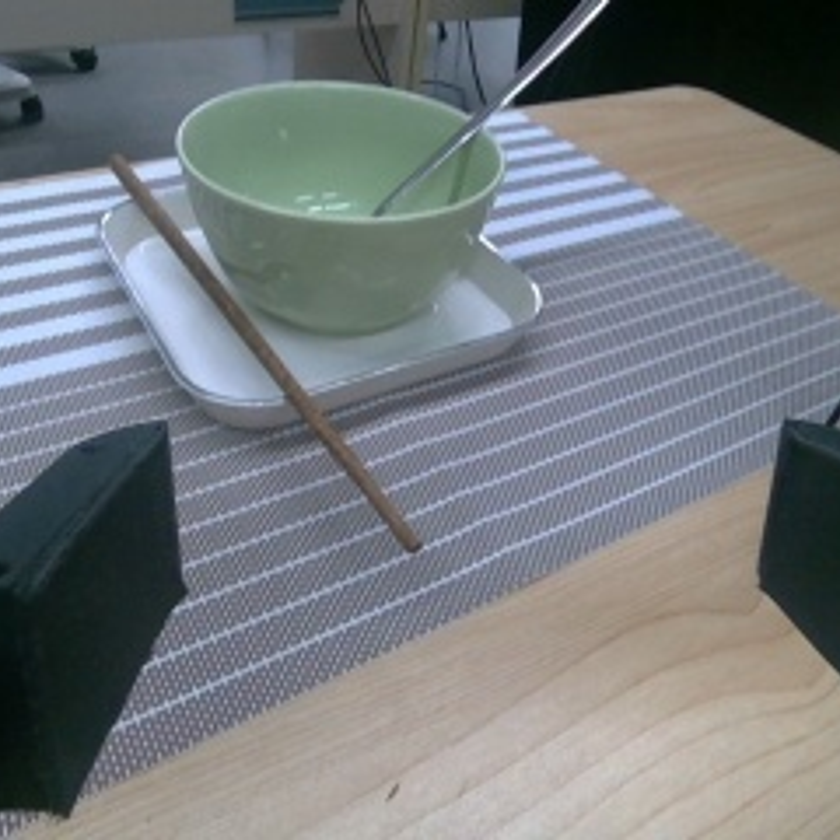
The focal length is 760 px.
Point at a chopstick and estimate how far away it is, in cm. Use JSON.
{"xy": [236, 316], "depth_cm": 26.9}
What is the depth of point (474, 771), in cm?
18.6
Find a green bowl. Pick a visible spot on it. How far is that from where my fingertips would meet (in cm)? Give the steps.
Where the fingertips would meet: pixel (454, 470), depth ~ 11.4 cm
Green bowl: pixel (299, 148), depth ~ 32.7 cm
Ahead = object depth - fingertip depth = 32.7 - 11.4 = 21.3 cm
Right of the fingertips ~ -4.9 cm
Down from the fingertips ~ -12.4 cm
Total distance = sqrt(ahead**2 + right**2 + down**2) = sqrt(21.3**2 + (-4.9)**2 + (-12.4)**2) = 25.1 cm
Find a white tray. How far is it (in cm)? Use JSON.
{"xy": [348, 369], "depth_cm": 28.9}
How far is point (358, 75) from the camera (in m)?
1.724
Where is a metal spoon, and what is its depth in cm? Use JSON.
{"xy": [484, 113], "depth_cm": 30.6}
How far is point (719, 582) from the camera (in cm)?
23.4
